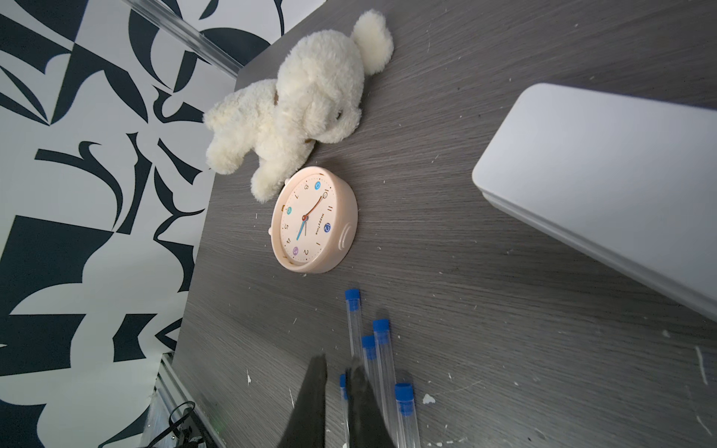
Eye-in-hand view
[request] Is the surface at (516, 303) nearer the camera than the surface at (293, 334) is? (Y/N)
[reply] Y.
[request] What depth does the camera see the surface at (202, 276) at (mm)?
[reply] 554 mm.
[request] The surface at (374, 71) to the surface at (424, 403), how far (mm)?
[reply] 336 mm.
